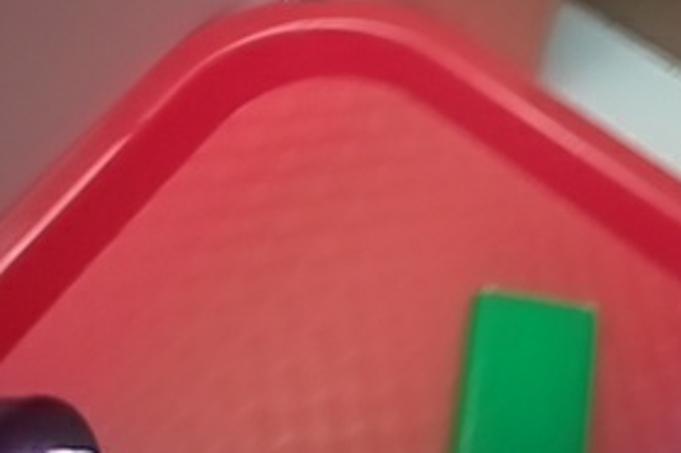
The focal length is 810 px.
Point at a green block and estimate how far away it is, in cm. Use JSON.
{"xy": [524, 410], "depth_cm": 17.4}
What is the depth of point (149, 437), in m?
0.170
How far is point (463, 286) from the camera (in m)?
0.186
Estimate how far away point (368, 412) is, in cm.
17.4
